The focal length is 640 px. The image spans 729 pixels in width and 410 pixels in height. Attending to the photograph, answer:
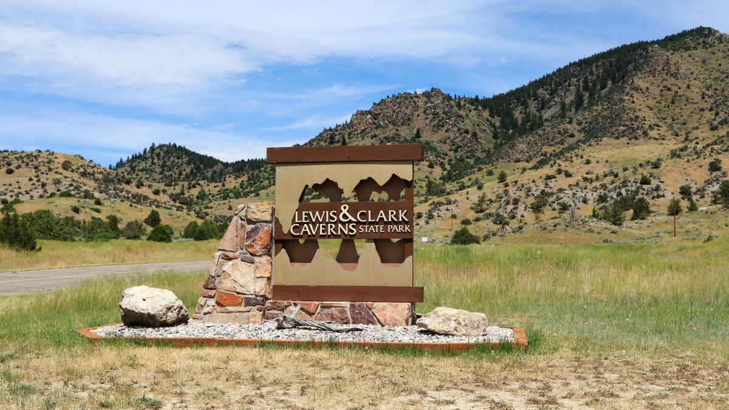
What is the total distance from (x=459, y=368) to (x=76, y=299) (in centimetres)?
1009

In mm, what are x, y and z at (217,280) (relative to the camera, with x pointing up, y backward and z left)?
(-1344, -11500, 2629)

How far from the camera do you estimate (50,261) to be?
28406 mm

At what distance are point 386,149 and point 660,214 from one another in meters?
43.8

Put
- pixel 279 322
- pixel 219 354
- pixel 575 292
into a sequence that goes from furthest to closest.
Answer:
pixel 575 292 > pixel 279 322 > pixel 219 354

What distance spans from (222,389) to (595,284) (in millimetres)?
11792

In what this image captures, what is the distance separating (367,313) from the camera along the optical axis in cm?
1101

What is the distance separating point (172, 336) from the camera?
9.88m

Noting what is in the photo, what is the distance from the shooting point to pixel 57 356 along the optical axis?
28.3 feet

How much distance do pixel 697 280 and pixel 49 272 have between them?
21.7m

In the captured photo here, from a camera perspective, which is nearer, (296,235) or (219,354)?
(219,354)

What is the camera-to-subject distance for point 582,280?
55.0ft

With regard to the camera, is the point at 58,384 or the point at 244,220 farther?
the point at 244,220

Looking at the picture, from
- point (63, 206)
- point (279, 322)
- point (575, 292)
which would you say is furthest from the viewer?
point (63, 206)

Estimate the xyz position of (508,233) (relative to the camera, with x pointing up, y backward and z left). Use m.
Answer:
(-2.15, -48.50, -10.81)

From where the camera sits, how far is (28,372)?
7.87m

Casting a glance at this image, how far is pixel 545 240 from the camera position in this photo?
42.9 meters

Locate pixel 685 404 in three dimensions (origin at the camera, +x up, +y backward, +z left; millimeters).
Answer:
(-2032, -6570, -3273)

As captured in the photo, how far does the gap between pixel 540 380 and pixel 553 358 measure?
1328 millimetres

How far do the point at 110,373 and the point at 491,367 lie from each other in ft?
15.4

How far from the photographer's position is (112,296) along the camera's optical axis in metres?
15.3

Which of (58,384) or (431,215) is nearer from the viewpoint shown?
(58,384)

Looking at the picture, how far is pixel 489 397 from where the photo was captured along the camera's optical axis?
6.77 metres
